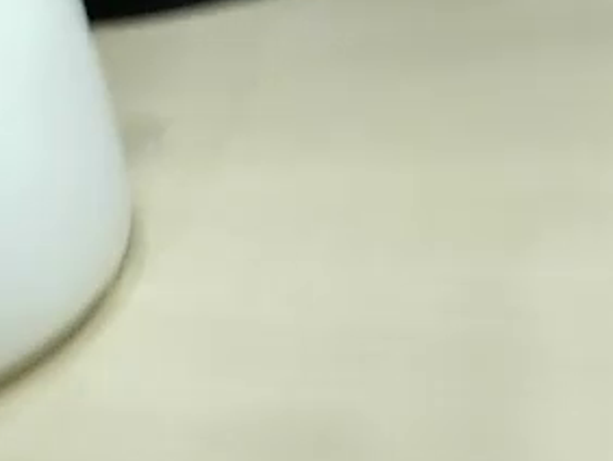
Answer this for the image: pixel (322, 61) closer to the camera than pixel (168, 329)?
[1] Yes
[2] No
2
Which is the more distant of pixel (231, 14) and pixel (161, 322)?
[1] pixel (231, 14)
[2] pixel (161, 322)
1
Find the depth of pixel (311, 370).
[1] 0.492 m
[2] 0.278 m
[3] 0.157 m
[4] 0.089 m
3
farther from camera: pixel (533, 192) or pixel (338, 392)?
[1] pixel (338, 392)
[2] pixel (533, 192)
2
